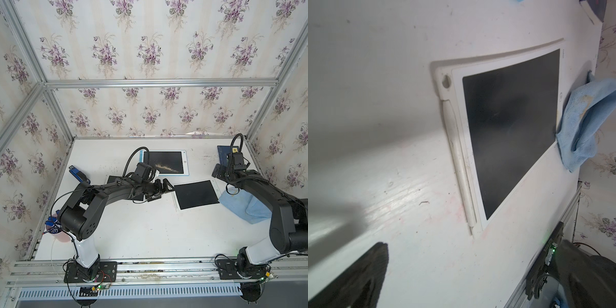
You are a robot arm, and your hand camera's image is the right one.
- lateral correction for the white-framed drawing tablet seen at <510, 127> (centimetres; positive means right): 4.3
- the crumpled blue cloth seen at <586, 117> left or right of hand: right
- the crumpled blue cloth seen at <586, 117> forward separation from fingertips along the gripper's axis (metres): 0.335
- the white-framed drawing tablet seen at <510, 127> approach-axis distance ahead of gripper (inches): 5.0
